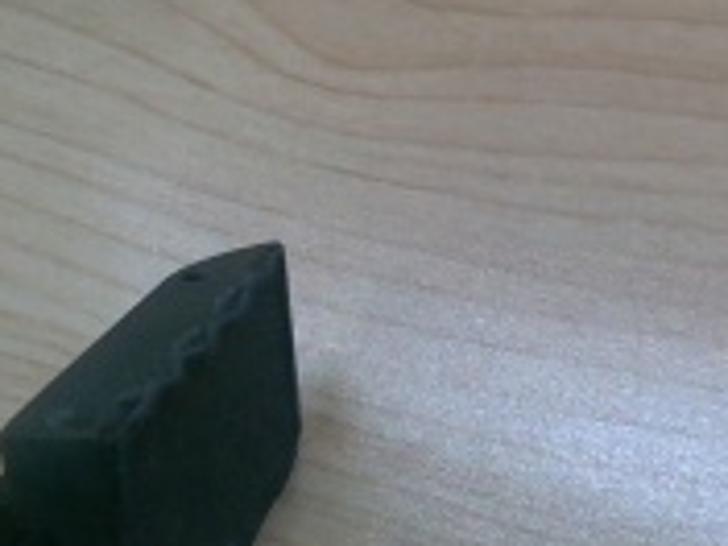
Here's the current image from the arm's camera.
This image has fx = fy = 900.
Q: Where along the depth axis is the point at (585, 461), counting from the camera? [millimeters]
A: about 102mm
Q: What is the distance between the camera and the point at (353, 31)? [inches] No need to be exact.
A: about 5in
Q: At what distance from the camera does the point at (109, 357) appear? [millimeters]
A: about 75mm
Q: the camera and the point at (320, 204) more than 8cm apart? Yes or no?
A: yes
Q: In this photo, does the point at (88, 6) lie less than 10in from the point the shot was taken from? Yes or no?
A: yes
